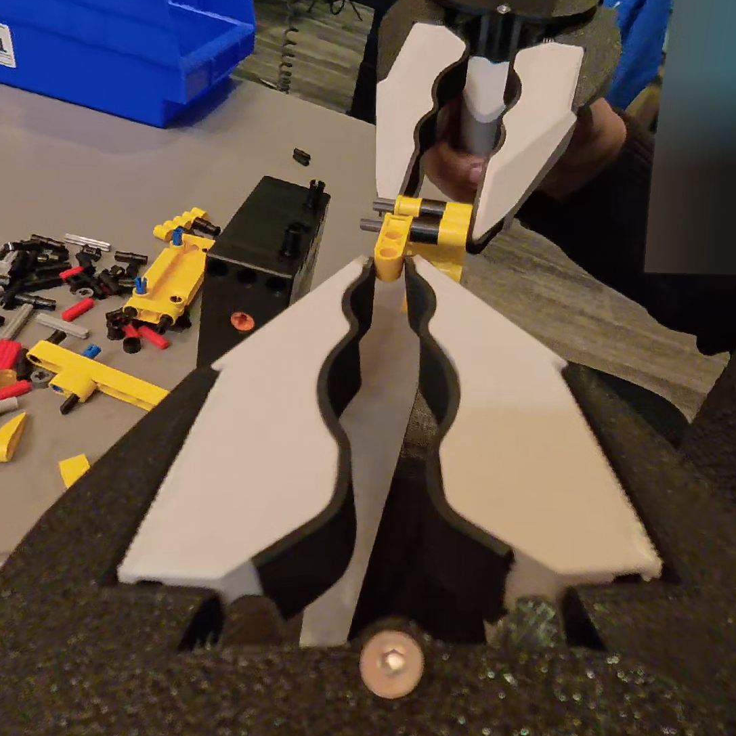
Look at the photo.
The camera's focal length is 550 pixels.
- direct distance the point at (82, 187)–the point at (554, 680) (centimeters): 38
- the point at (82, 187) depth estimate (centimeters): 34
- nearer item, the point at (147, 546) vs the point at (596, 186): point at (147, 546)
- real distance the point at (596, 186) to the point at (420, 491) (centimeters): 20
